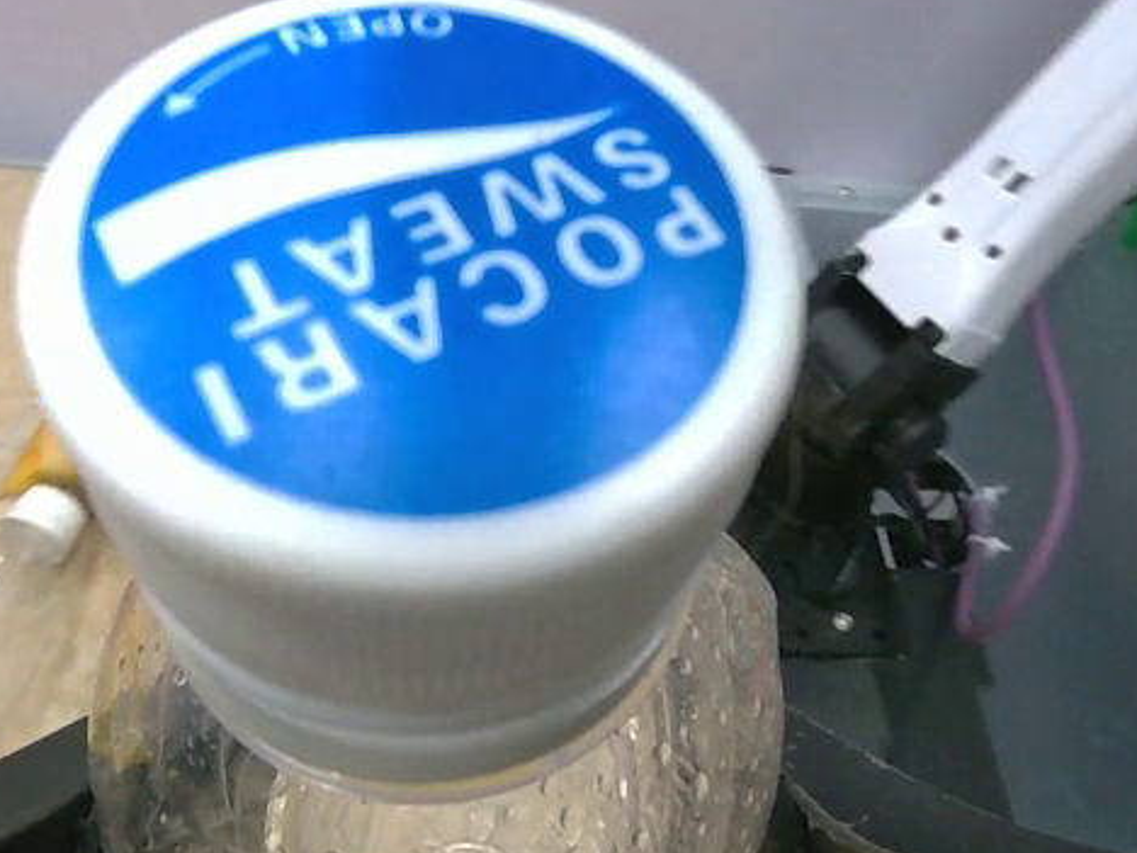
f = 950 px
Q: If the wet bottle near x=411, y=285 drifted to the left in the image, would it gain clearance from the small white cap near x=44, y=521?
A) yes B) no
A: B
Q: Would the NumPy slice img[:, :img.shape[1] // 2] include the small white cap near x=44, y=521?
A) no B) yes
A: B
